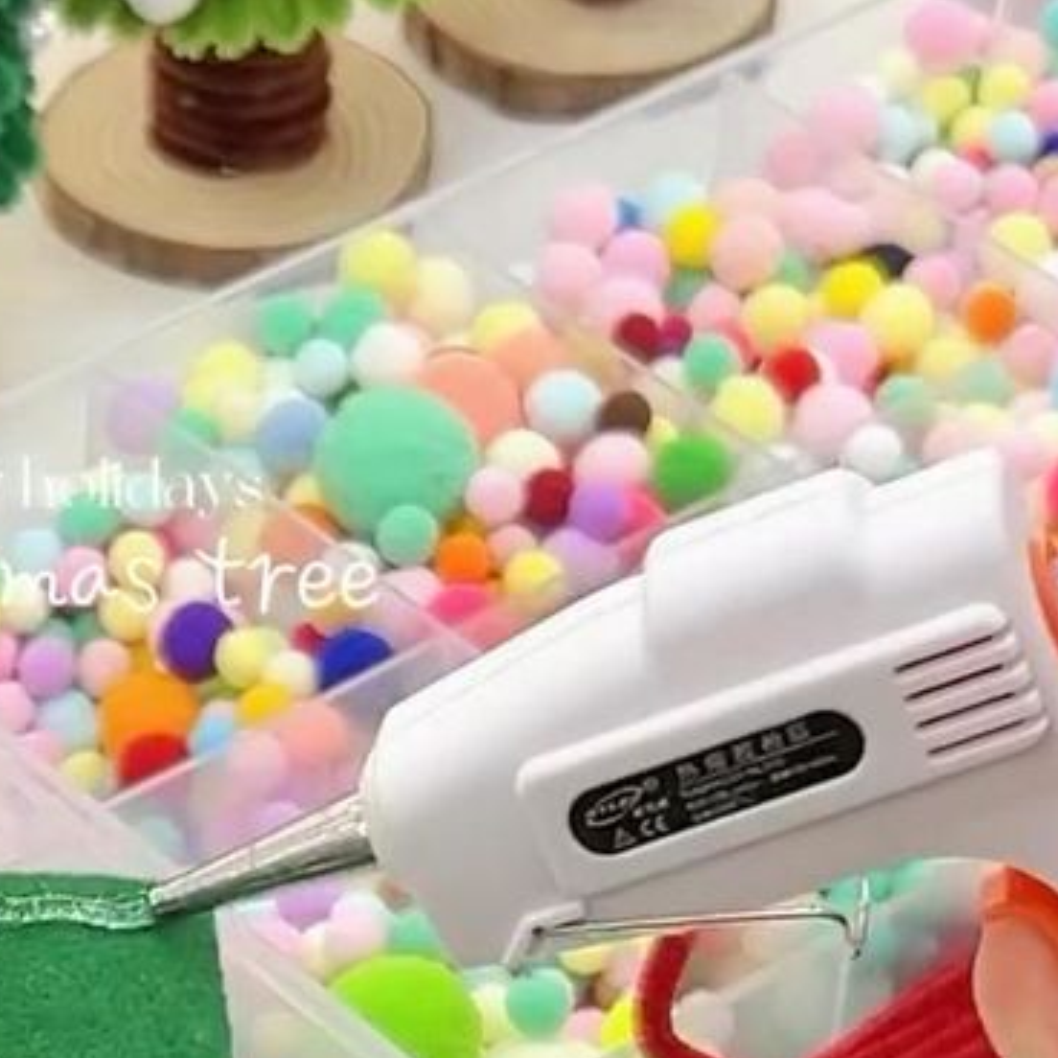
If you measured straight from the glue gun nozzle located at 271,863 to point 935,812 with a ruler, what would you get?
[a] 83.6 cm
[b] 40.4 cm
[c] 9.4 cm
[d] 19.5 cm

c

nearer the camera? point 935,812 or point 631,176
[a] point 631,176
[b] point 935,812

b

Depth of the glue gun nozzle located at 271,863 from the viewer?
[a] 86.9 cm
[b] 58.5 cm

a

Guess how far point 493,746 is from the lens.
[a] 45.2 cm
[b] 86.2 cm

b

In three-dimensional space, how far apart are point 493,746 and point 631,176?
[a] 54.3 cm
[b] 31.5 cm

a

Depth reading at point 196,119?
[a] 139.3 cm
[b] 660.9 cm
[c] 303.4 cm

a

